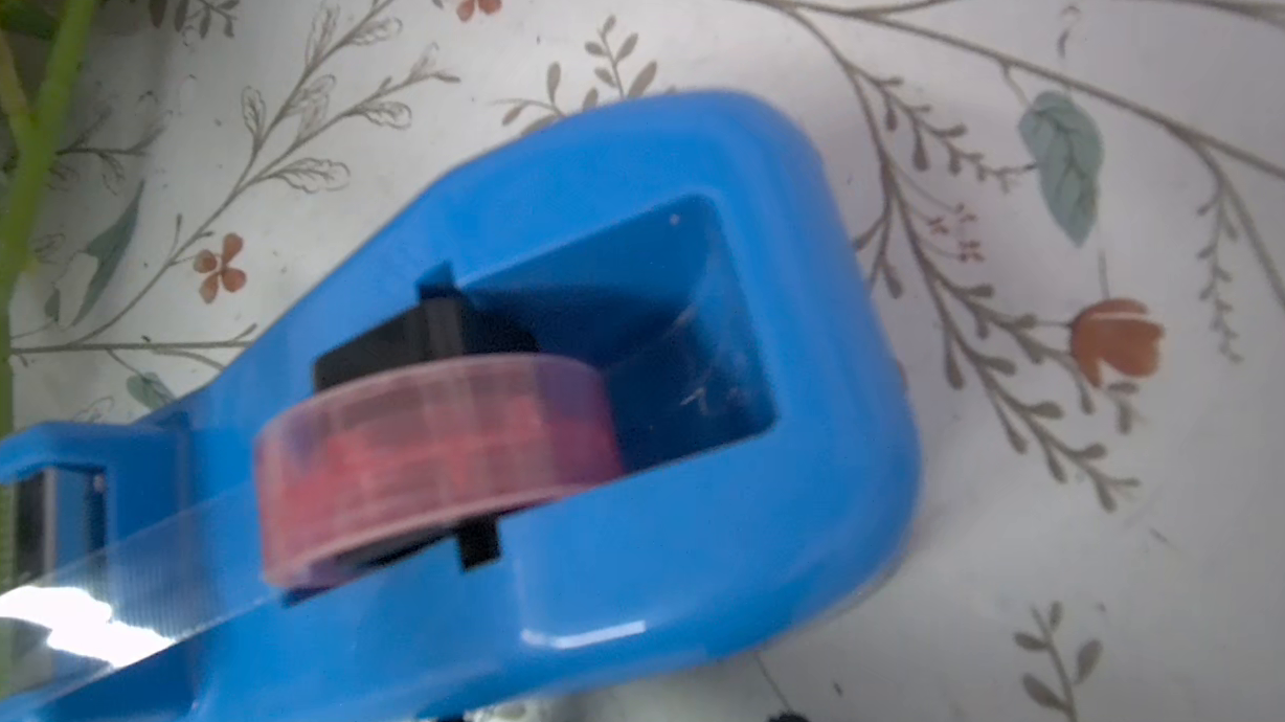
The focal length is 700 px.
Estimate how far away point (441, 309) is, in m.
0.088
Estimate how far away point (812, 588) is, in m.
0.070
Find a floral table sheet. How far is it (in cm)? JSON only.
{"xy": [1184, 26], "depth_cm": 10.6}
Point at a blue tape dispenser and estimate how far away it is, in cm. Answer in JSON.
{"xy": [618, 279], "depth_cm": 9.3}
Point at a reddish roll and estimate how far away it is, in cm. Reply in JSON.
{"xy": [415, 449], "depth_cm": 7.9}
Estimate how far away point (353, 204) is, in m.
0.142
